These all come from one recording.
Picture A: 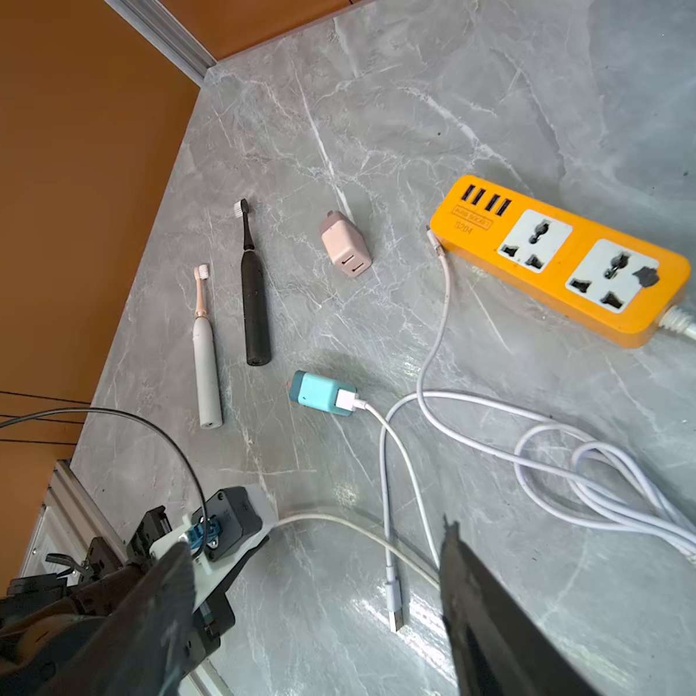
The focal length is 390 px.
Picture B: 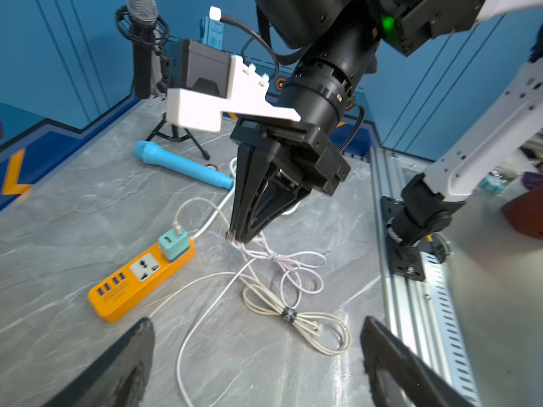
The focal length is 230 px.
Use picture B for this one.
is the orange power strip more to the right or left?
left

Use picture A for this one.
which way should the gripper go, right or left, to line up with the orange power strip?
right

